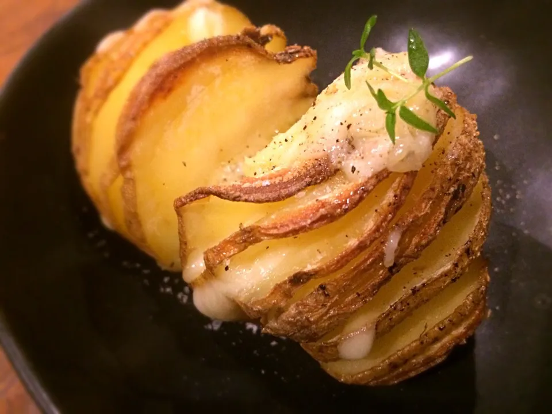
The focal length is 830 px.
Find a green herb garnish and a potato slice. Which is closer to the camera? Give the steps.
Green herb garnish: pixel (416, 68), depth ≈ 13.0 cm
Potato slice: pixel (203, 126), depth ≈ 16.2 cm
Compare the depths: 13.0 < 16.2
Closer: green herb garnish
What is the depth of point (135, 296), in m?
0.183
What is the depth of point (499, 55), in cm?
17.8
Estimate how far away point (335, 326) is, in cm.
14.0
